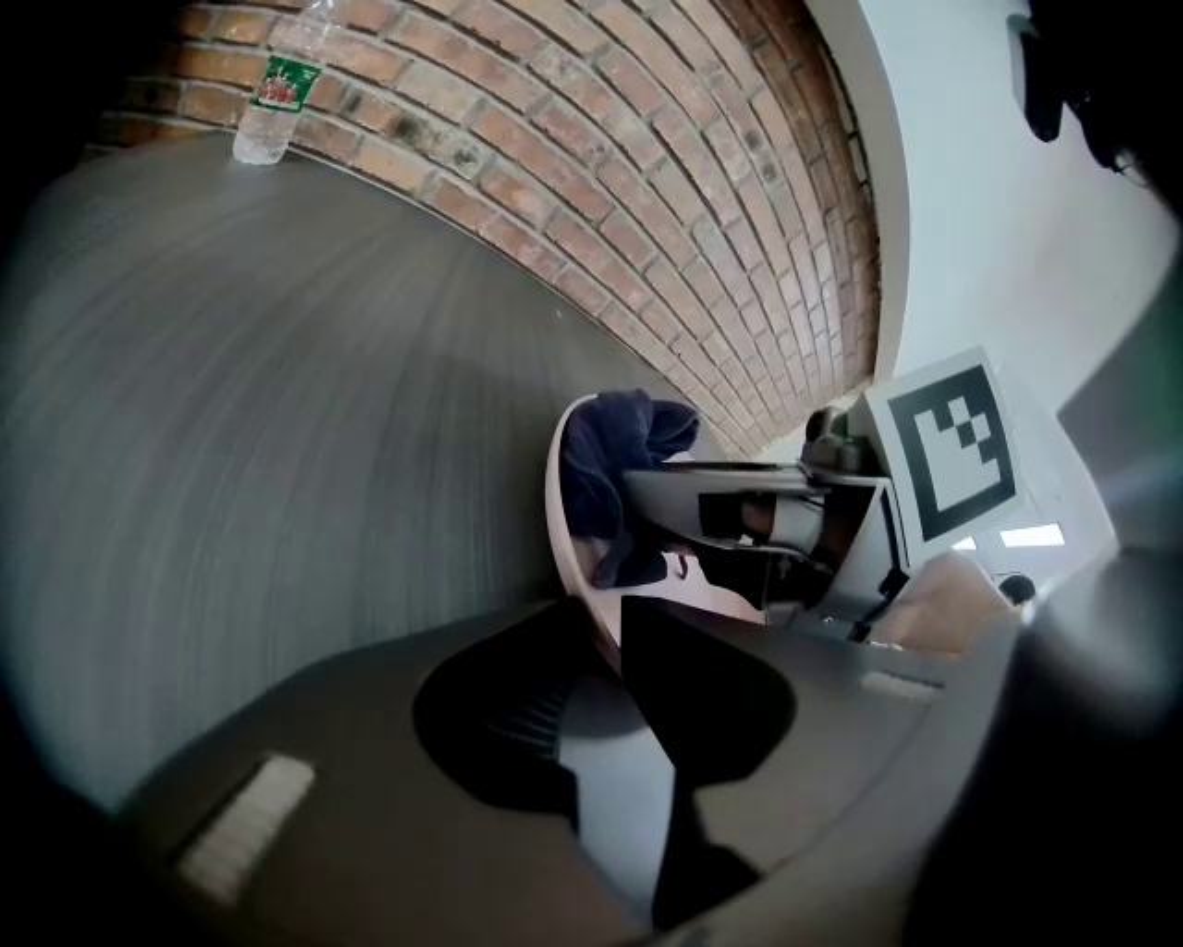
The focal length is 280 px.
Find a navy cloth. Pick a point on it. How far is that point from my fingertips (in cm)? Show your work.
Where the fingertips would meet: pixel (612, 595), depth ≈ 11.0 cm
Navy cloth: pixel (618, 431), depth ≈ 15.4 cm
Forward = object depth − fingertip depth = 15.4 − 11.0 = 4.4 cm
Right of the fingertips ≈ 0.6 cm
Down from the fingertips ≈ -7.3 cm
Distance = √(forward² + right² + down²) = √(4.4² + 0.6² + (-7.3)²) = 8.5 cm
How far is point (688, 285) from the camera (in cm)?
48.7
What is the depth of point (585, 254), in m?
0.400
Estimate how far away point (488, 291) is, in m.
0.264
